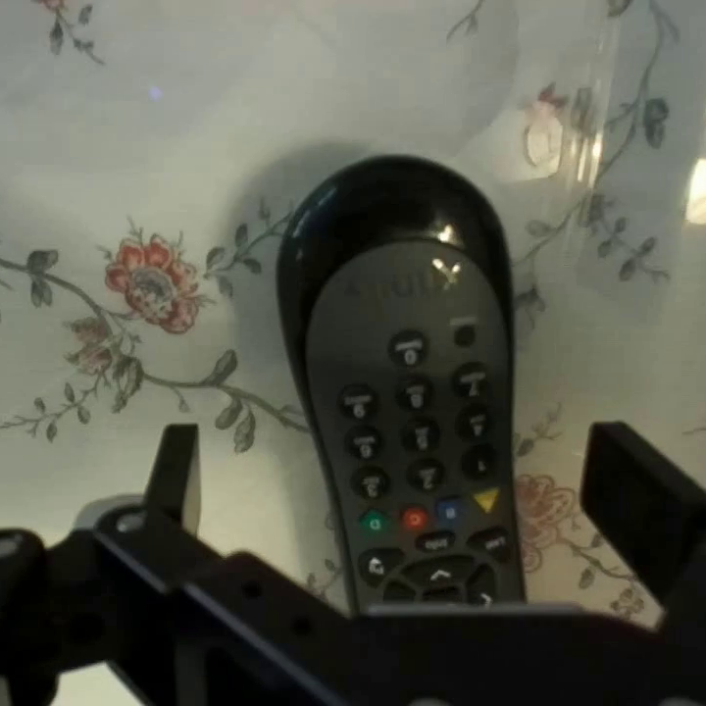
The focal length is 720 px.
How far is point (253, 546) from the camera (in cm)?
19.8
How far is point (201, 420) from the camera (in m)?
0.186
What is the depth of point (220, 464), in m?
0.190
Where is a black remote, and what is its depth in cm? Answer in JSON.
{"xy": [395, 263], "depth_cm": 14.5}
